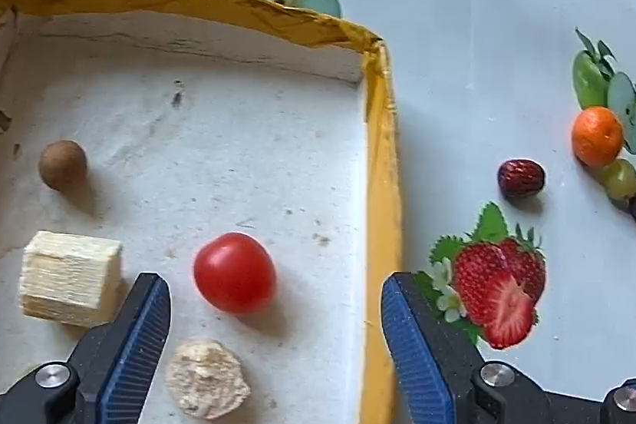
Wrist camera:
Would it be a mistake to describe the cherry tomato seen at <235, 273> as being to the left of the brown longan in this photo?

Yes

With zero at the image's left edge, would a horizontal ruler reading at the pale block seen at <69, 279> exceed one at the cherry tomato seen at <235, 273>?

No

